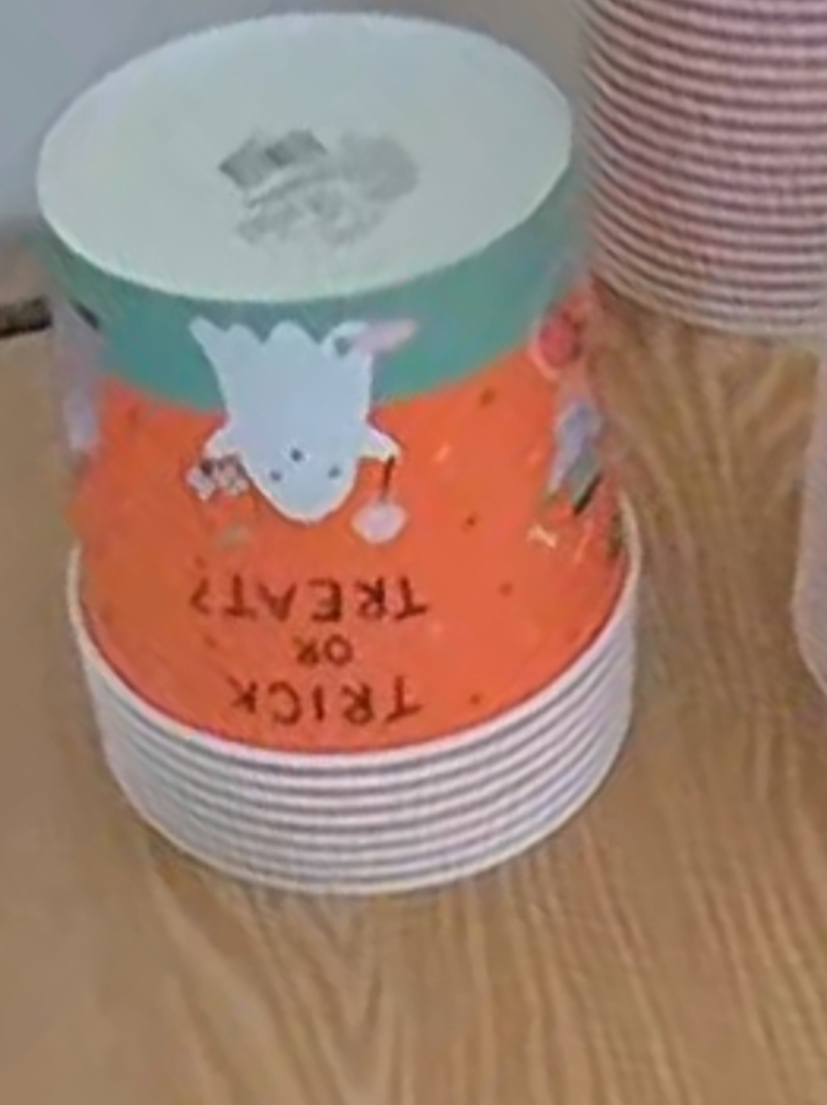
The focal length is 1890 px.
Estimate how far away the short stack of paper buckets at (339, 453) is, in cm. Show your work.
Opposite edges: (311, 12), (377, 895)
Real span ≈ 24.0 cm
Span in the image = √((377 − 311)² + (895 − 12)²) = 885 px
Distance = focal length × real span / span in the image = 1890 × 24.0 / 885 = 51.3 cm
